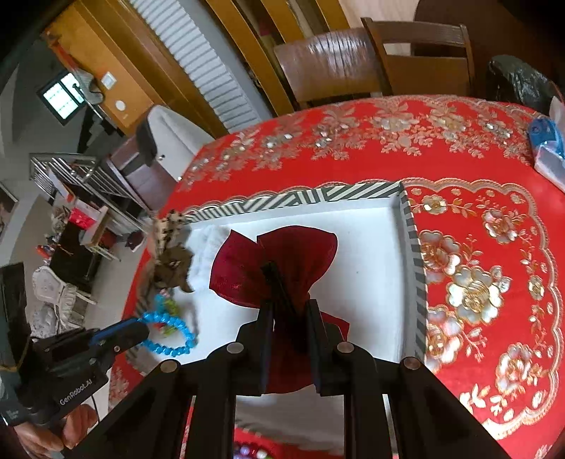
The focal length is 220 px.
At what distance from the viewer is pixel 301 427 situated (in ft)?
0.47

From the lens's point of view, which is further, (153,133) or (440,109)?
(153,133)

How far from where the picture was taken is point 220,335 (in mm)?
217

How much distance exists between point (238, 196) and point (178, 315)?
19.6 cm

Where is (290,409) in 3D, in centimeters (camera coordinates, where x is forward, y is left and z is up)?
(15.4, -0.5, -13.8)

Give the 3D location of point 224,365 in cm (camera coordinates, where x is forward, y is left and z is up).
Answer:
(6.5, 2.1, -4.0)

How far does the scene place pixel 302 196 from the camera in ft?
0.73

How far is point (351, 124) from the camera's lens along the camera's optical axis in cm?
31.0

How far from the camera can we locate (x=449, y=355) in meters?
0.12

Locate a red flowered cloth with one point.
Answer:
[477,282]

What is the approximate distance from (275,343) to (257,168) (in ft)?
0.98

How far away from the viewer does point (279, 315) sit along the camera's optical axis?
115 millimetres

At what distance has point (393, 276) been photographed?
176mm

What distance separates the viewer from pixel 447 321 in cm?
13.9

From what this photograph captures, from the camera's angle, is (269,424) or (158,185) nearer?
(269,424)

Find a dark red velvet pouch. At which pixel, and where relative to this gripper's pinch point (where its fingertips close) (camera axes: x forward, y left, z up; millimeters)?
(279, 261), offset (-4, 4, 30)

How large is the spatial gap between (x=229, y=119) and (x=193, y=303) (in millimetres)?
963

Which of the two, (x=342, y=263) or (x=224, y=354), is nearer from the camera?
(x=224, y=354)

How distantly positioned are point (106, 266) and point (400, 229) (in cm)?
321.3
